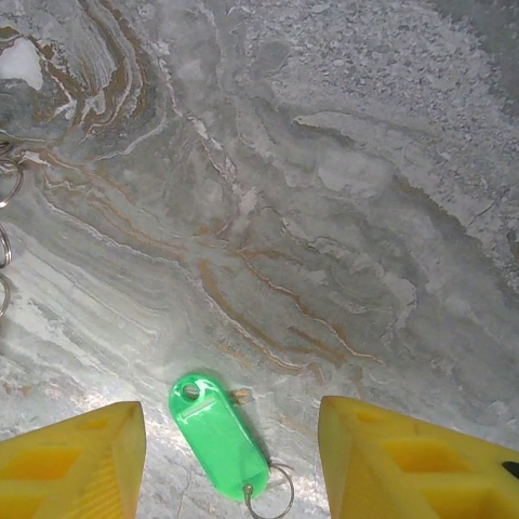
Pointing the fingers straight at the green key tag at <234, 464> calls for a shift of 0 centimetres to the right and 6 centimetres down.
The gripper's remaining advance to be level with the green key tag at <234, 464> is 3 centimetres.
